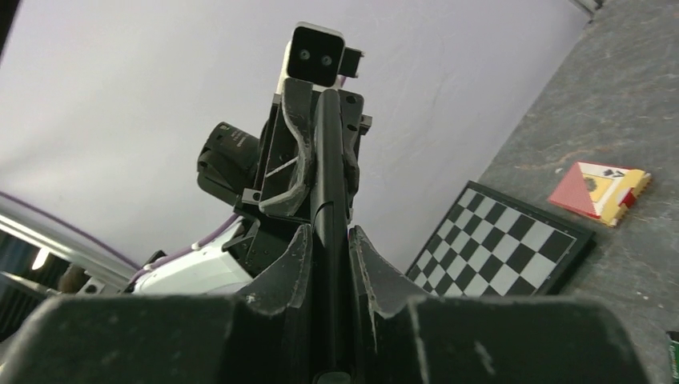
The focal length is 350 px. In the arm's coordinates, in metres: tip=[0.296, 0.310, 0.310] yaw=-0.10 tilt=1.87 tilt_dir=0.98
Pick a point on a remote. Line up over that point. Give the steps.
Remote: pixel (328, 176)
Where the gripper would land: below the picture
Offset right in the picture ≈ 0.017 m
Offset up in the picture ≈ 0.010 m
Picture right, in the arm's axes = (cos(yaw), sin(yaw)) = (cos(-0.10), sin(-0.10)) = (0.995, -0.100)
Picture up, in the arm's axes = (-sin(yaw), cos(yaw)) = (0.100, 0.995)
Move = offset right · picture right + offset up · picture up = 0.017 · (0.995, -0.100) + 0.010 · (0.100, 0.995) = (0.018, 0.008) m
Goal = tip + move = (0.296, 0.310) + (0.018, 0.008) = (0.314, 0.318) m
Distance to move = √(0.018² + 0.008²) = 0.01970 m
Lined up before moving (within 0.02 m)? 0.01970 < 0.02, so yes
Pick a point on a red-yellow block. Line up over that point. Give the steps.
Red-yellow block: pixel (600, 190)
Where the gripper would land: below the picture
Offset right in the picture ≈ 0.116 m
Offset up in the picture ≈ 0.232 m
Picture right, in the arm's axes = (cos(yaw), sin(yaw)) = (cos(-0.10), sin(-0.10)) = (0.995, -0.100)
Picture up, in the arm's axes = (-sin(yaw), cos(yaw)) = (0.100, 0.995)
Move = offset right · picture right + offset up · picture up = 0.116 · (0.995, -0.100) + 0.232 · (0.100, 0.995) = (0.139, 0.219) m
Goal = tip + move = (0.296, 0.310) + (0.139, 0.219) = (0.435, 0.529) m
Distance to move = √(0.139² + 0.219²) = 0.259 m
Lined up before moving (within 0.02 m)? 0.259 ≥ 0.02, so no
